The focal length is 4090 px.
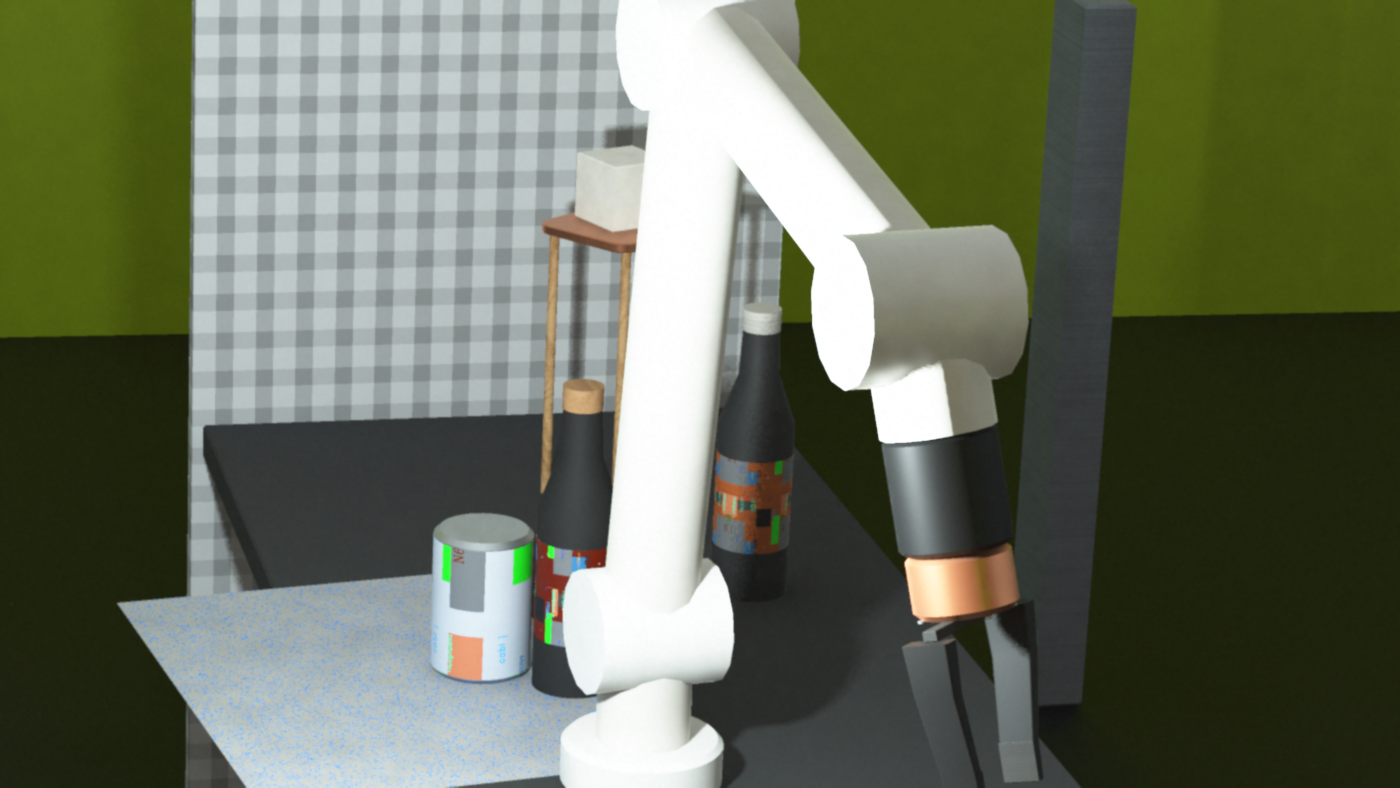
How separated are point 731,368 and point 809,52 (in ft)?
7.65

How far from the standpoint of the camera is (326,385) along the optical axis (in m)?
3.56

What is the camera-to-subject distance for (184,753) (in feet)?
14.45

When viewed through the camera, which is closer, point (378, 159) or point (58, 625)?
point (378, 159)

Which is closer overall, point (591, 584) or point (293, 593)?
point (591, 584)

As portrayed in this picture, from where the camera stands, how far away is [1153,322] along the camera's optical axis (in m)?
6.14

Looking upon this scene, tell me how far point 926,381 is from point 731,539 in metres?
0.95

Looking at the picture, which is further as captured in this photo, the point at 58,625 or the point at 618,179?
the point at 58,625

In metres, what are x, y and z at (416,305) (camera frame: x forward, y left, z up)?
(3.563, 0.247, 0.077)

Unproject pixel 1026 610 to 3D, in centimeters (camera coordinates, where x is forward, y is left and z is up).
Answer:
(232.3, -18.6, -12.3)

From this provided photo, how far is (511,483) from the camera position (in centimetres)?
343.9

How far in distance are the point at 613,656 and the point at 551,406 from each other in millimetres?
662

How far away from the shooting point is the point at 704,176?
2634 mm

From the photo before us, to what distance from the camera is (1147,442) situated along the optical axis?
18.338ft

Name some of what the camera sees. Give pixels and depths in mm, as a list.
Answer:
- can (481,598): 2980 mm

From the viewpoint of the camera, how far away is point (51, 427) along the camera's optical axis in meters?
5.43

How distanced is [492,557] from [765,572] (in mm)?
299

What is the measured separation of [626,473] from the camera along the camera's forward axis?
273.6 cm
